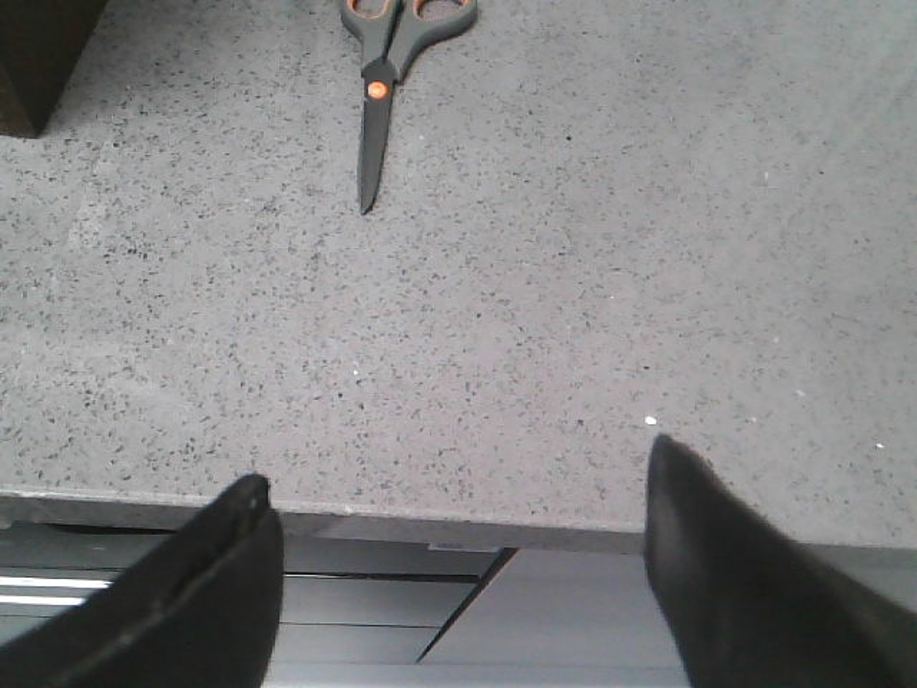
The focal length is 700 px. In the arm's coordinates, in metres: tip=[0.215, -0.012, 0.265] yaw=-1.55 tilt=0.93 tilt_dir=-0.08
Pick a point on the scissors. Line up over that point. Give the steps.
Scissors: at (393, 36)
Spot straight below the gripper: (418, 660)
Error right in the image ≈ -0.019 m
Error up in the image ≈ 0.326 m
Image right, in the arm's axes = (cos(yaw), sin(yaw)) = (cos(-1.55), sin(-1.55)) = (0.021, -1.000)
Image up, in the arm's axes = (-sin(yaw), cos(yaw)) = (1.000, 0.021)
Move = error right * image right + error up * image up = -0.019 * (0.021, -1.000) + 0.326 * (1.000, 0.021) = (0.326, 0.026) m
New position = tip + move = (0.215, -0.012) + (0.326, 0.026) = (0.541, 0.014) m
Distance to move = sqrt(0.326^2 + 0.026^2) = 0.327 m
Already lined up (within 0.02 m)? 0.327 >= 0.02, so no
